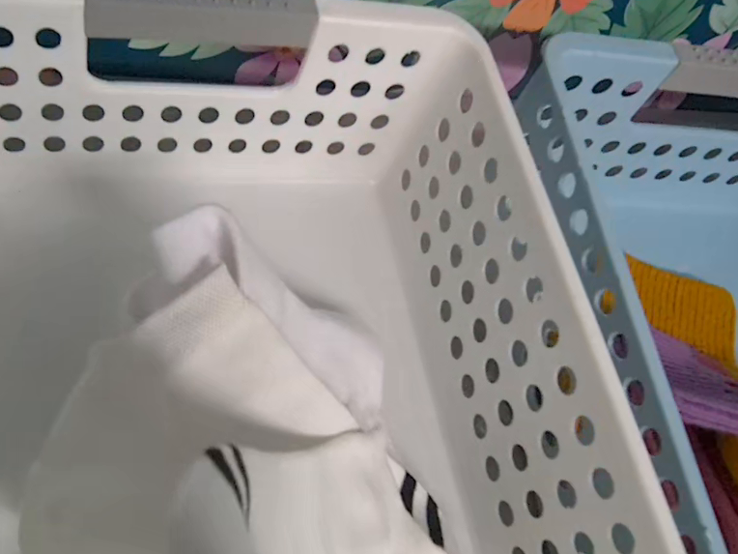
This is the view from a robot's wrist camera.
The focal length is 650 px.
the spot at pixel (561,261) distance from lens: 21.5cm
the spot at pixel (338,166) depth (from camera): 28.9cm
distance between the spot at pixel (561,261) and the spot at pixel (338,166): 11.2cm
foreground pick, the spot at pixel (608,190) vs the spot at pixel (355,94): the spot at pixel (355,94)
